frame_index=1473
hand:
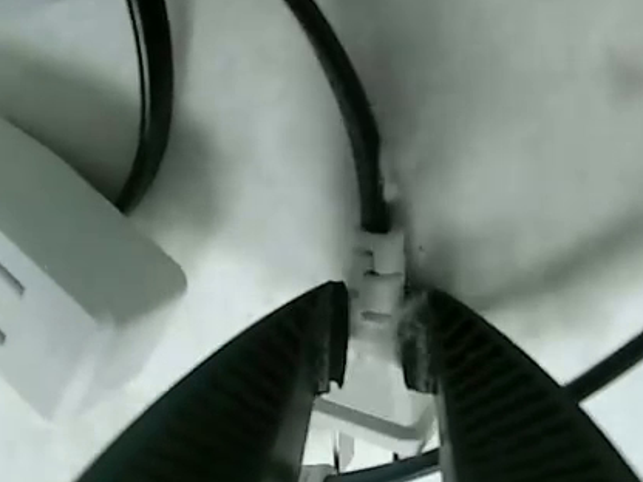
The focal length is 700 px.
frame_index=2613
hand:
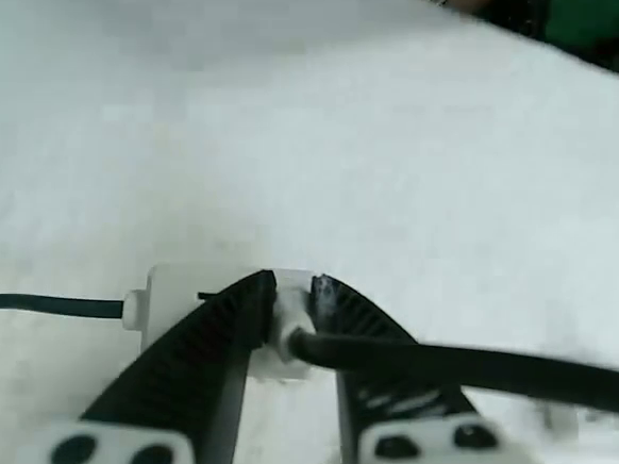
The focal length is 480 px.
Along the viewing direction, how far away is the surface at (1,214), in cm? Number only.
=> 26.4
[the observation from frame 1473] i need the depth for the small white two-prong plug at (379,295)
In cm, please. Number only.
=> 11.6
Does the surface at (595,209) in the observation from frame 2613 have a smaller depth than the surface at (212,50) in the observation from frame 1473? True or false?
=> false
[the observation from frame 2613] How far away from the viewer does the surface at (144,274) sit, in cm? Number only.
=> 24.8
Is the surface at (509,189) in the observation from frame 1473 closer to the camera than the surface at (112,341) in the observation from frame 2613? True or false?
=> true
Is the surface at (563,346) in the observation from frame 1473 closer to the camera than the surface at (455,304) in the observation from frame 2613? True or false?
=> true
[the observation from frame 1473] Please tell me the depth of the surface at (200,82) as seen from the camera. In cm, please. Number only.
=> 11.6
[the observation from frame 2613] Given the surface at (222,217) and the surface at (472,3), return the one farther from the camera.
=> surface at (472,3)
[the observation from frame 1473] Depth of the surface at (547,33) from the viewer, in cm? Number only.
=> 9.2
